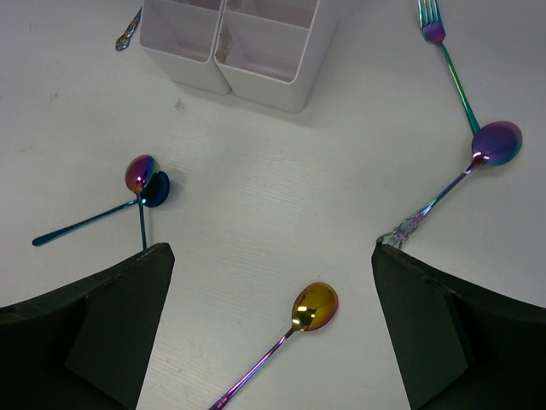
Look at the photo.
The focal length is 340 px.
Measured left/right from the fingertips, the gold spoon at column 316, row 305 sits 0.046m to the right.
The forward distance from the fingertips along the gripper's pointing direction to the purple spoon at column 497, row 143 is 0.184m.
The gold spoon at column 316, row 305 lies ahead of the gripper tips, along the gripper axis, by 0.063m.
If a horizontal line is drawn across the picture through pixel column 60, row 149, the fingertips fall below it.
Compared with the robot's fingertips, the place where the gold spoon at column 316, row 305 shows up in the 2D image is lower.
